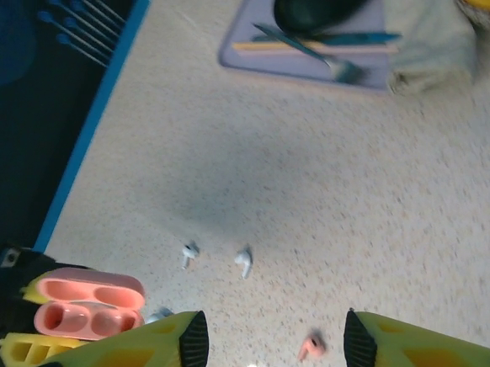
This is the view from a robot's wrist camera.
Does a tool sliding straight from the white earbud at (244, 257) to the lid move toward the image's left edge? Yes
If the lid were nudged slightly to the left from the camera's view, would the lid and the white earbud at (244, 257) end up further apart or closer together? Further apart
